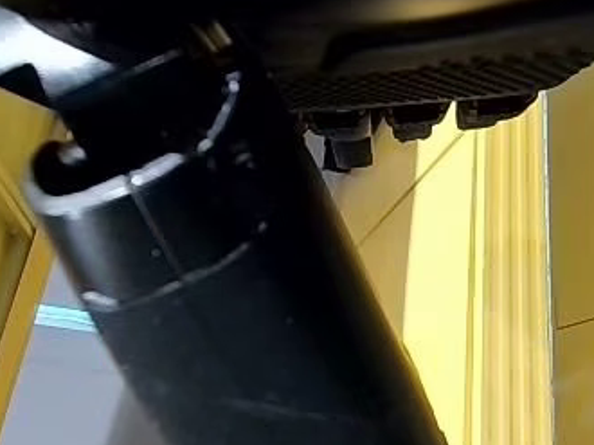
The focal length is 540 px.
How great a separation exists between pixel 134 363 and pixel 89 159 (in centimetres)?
2.5

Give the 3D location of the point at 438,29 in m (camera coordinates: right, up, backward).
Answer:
(0.016, 0.022, -0.060)

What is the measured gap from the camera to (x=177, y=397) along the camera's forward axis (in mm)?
68

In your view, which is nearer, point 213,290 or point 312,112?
point 213,290

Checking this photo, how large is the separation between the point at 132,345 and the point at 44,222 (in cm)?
1.7

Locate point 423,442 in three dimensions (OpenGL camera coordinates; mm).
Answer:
(18, -32, -76)

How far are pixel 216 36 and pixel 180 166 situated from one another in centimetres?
1.4

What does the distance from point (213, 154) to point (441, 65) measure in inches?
1.26

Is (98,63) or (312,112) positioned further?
(312,112)

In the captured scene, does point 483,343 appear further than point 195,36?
Yes

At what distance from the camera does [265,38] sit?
62mm

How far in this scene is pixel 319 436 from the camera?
0.070 metres

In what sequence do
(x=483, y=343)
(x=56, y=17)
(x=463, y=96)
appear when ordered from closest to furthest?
1. (x=56, y=17)
2. (x=463, y=96)
3. (x=483, y=343)

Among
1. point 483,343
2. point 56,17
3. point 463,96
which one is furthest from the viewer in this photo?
point 483,343

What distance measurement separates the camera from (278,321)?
6.6cm

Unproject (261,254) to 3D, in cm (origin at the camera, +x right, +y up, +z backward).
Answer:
(-0.4, -0.4, -6.5)

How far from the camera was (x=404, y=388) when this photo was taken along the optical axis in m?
0.075

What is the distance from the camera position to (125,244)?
0.063 metres

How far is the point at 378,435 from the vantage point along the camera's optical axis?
0.072 meters

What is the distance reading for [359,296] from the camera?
2.83 inches

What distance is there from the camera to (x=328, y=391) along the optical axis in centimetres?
6.9
